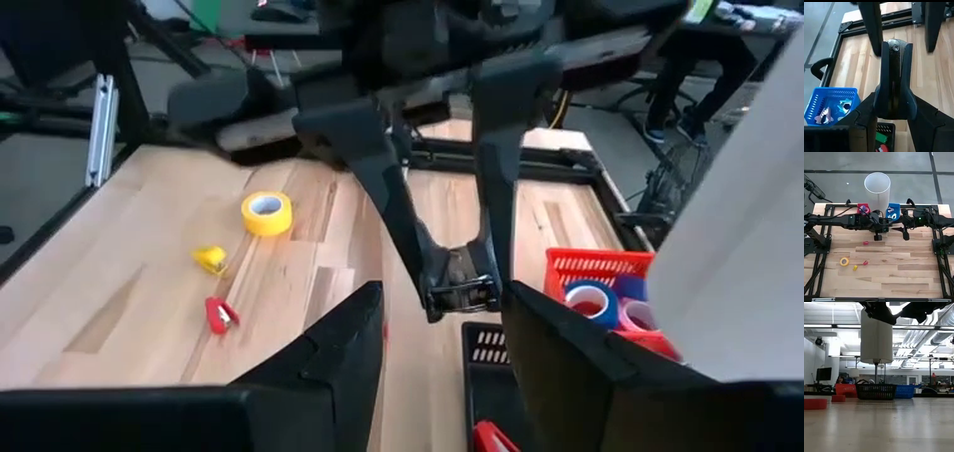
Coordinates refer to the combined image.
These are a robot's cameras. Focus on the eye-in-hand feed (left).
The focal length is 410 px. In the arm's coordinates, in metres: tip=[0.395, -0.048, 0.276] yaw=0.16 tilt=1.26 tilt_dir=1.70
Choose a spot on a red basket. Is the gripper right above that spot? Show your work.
Red basket: at (604, 261)
Going straight down, the gripper lands at: (448, 295)
Gap right in the image ~ 0.238 m
Gap up in the image ~ 0.272 m
Image right, in the arm's axes = (cos(yaw), sin(yaw)) = (cos(0.16), sin(0.16)) = (0.987, 0.159)
Image up, in the arm's axes = (-sin(yaw), cos(yaw)) = (-0.159, 0.987)
Move = gap right * image right + gap up * image up = 0.238 * (0.987, 0.159) + 0.272 * (-0.159, 0.987) = (0.192, 0.306) m
Goal = tip + move = (0.395, -0.048) + (0.192, 0.306) = (0.587, 0.258) m
Length of the move = sqrt(0.192**2 + 0.306**2) = 0.361 m
Lined up (within 0.02 m)? 0.361 >= 0.02, so no
